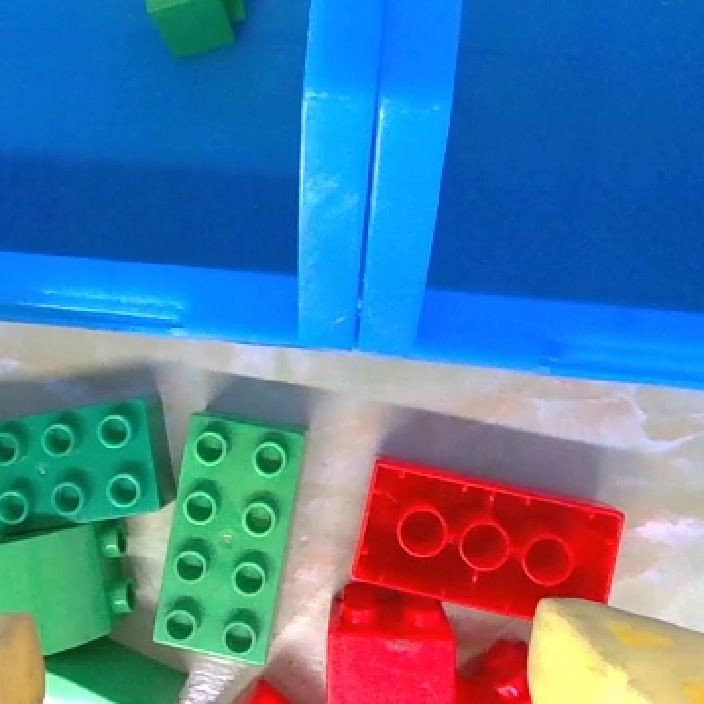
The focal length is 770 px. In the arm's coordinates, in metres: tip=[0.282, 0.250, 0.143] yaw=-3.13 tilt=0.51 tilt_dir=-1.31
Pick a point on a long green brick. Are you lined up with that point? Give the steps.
Long green brick: at (240, 465)
Spot straight below the gripper: (346, 495)
Error right in the picture ~ -0.026 m
Error up in the picture ~ 0.011 m
Picture right, in the arm's axes = (cos(yaw), sin(yaw)) = (cos(-3.13), sin(-3.13)) = (-1.000, -0.012)
Picture up, in the arm's axes = (-sin(yaw), cos(yaw)) = (0.012, -1.000)
Move = error right * picture right + error up * picture up = -0.026 * (-1.000, -0.012) + 0.011 * (0.012, -1.000) = (0.026, -0.011) m
Goal = tip + move = (0.282, 0.250) + (0.026, -0.011) = (0.308, 0.239) m
Distance to move = sqrt(0.026**2 + (-0.011)**2) = 0.028 m
Lined up (within 0.02 m)? 0.028 >= 0.02, so no
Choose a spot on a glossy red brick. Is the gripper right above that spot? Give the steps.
Glossy red brick: at (465, 539)
Spot straight below the gripper: (346, 495)
Error right in the picture ~ 0.032 m
Error up in the picture ~ -0.009 m
Picture right, in the arm's axes = (cos(yaw), sin(yaw)) = (cos(-3.13), sin(-3.13)) = (-1.000, -0.012)
Picture up, in the arm's axes = (-sin(yaw), cos(yaw)) = (0.012, -1.000)
Move = error right * picture right + error up * picture up = 0.032 * (-1.000, -0.012) + (-0.009) * (0.012, -1.000) = (-0.032, 0.009) m
Goal = tip + move = (0.282, 0.250) + (-0.032, 0.009) = (0.250, 0.259) m
Distance to move = sqrt((-0.032)**2 + 0.009**2) = 0.033 m
Lined up (within 0.02 m)? 0.033 >= 0.02, so no
